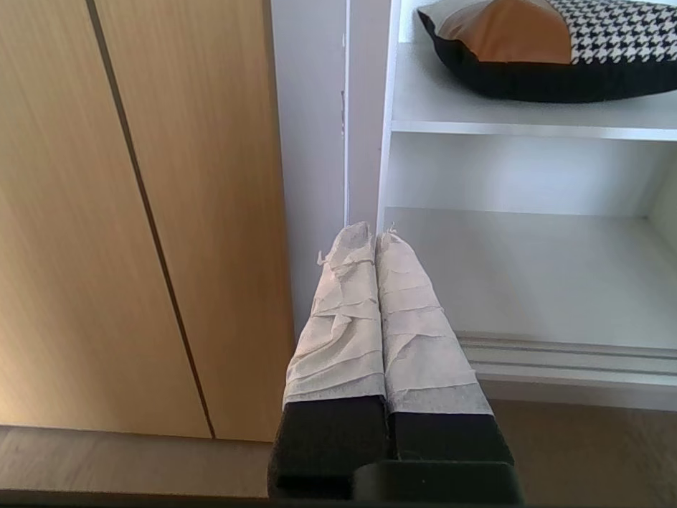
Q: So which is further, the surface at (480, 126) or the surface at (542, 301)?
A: the surface at (542, 301)
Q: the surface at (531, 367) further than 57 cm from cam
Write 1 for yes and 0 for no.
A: 1
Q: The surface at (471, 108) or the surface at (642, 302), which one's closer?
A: the surface at (471, 108)
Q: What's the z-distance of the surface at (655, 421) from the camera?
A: 94.4 cm
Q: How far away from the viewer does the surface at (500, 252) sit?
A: 122.9 cm
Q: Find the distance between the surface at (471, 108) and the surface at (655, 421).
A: 72.6 cm
